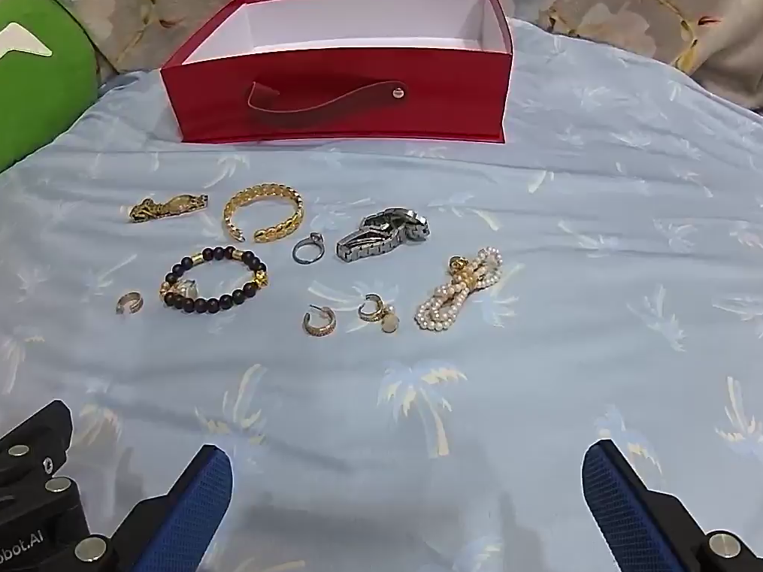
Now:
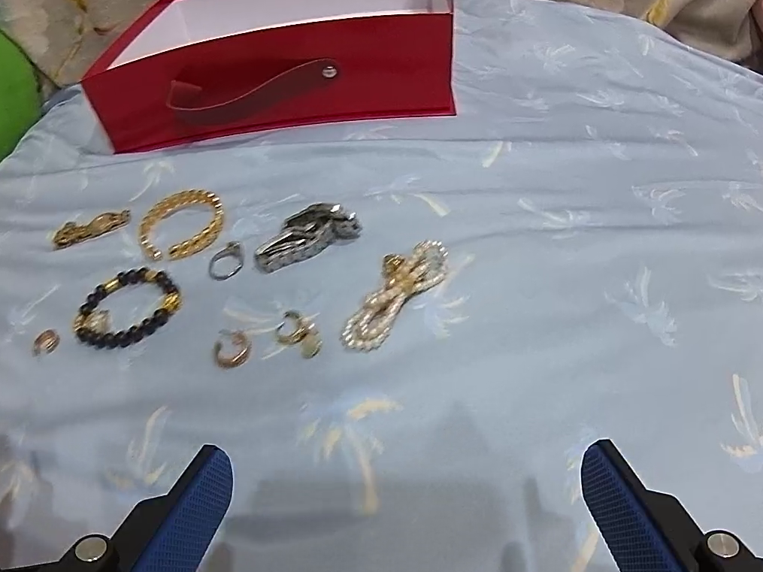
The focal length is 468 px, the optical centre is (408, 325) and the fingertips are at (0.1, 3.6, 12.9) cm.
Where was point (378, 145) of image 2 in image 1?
[438, 163]
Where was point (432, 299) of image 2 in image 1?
[489, 296]
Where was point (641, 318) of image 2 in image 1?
[656, 326]
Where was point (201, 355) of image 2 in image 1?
[290, 324]
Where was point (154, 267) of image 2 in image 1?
[239, 247]
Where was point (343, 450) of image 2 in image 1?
[419, 407]
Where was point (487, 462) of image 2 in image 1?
[535, 426]
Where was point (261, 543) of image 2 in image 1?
[347, 478]
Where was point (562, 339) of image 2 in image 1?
[593, 337]
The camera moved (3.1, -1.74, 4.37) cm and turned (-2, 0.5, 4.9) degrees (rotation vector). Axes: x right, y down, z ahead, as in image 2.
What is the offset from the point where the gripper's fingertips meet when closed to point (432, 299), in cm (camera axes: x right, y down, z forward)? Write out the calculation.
Match in image 1: (489, 296)
Lens distortion: small
Without the rotation = (489, 296) rotated by (2, -0.5, -4.9) degrees = (482, 273)
Disparity in x = 482 - 432 = 50 px
Pixels from centre = 482 - 408 = 74 px
Depth = (focal length * move right - pixels from centre * move ahead) / disparity = (468 * 3.1 - 74 * 4.37) / 50 = (1450.8 - 323.38) / 50 = 1127.42 / 50 = 22.5 cm
Right of the camera = (x - centre x) * depth / focal length = (432 - 408) * 22.5 / 468 = 1.2 cm
Down from the camera = (y - centre y) * depth / focal length = (299 - 325) * 22.5 / 468 = -1.2 cm
Offset = (right, down, depth) - fingertips = (1.2, -1.2, 22.5) - (0.1, 3.6, 12.9) = (1.1, -4.8, 9.6) cm
Between the fingers? no
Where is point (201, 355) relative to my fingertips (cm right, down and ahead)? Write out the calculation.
Match in image 1: (290, 324)
Lens distortion: too large to triangulate
Depth ≈ 20.5 cm
Right of the camera ≈ -9.8 cm
Down from the camera ≈ 1.4 cm
Offset = (right, down, depth) - fingertips = (-9.8, 1.4, 20.5) - (0.1, 3.6, 12.9) = (-9.9, -2.2, 7.6) cm
Between the fingers? no
